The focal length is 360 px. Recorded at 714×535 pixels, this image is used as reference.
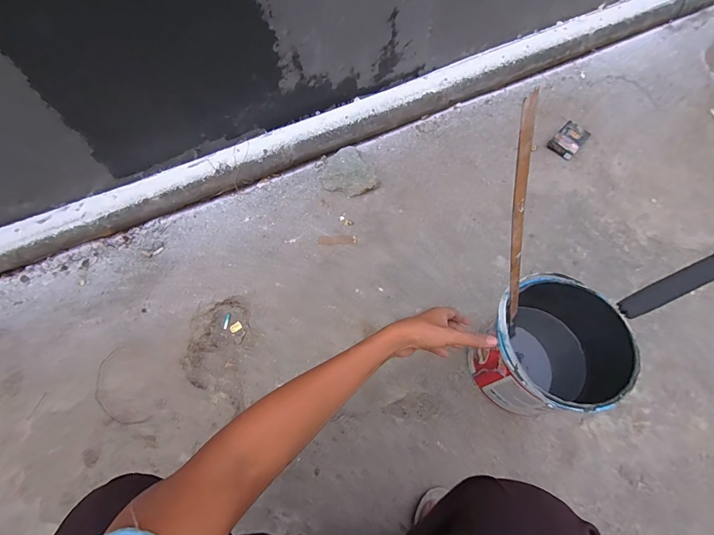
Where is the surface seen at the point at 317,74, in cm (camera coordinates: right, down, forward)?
(-8.7, -42.6, 78.3)

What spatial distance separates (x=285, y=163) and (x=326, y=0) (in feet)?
1.09

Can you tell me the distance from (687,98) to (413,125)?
0.72 meters

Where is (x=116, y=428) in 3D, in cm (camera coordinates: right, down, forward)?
(-44.0, 29.4, 66.2)

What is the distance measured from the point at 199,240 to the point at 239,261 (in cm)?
11.4

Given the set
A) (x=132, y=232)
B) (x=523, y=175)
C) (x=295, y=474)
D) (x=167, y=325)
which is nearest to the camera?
(x=523, y=175)

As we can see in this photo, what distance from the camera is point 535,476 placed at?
2.035 ft

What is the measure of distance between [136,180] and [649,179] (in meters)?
1.17

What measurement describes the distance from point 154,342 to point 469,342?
60.4 centimetres

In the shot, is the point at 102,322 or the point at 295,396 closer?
the point at 295,396

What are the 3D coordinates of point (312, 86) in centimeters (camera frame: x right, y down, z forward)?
(-10.1, -40.9, 80.5)

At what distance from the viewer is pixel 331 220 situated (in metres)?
0.83

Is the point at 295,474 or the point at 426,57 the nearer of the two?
the point at 295,474

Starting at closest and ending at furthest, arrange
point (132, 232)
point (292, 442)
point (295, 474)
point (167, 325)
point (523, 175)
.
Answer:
point (523, 175), point (292, 442), point (295, 474), point (167, 325), point (132, 232)

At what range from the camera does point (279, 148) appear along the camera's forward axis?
82.0 centimetres

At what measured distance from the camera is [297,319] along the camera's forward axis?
72.9 centimetres

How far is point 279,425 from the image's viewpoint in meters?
0.35

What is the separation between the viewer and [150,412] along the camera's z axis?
0.67m

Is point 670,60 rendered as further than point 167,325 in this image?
Yes

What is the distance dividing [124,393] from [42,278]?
346 mm

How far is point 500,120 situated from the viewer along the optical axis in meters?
0.94

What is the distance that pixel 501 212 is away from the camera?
0.83 meters

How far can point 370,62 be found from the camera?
2.687 ft
